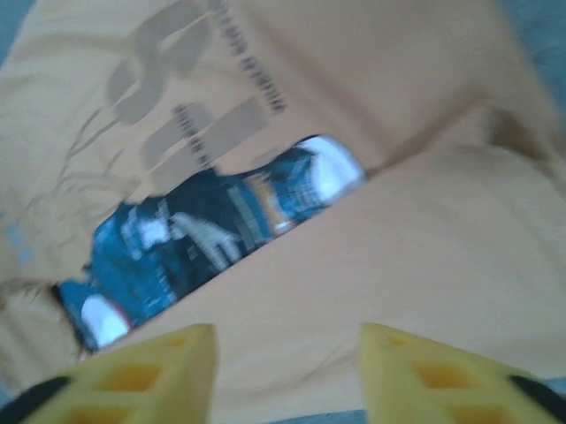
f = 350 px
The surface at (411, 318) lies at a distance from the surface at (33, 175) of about 12.9 inches.
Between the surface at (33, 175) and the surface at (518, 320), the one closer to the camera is the surface at (518, 320).
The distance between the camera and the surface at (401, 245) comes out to 6.6 inches.
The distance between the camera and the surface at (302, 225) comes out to 7.5 inches.
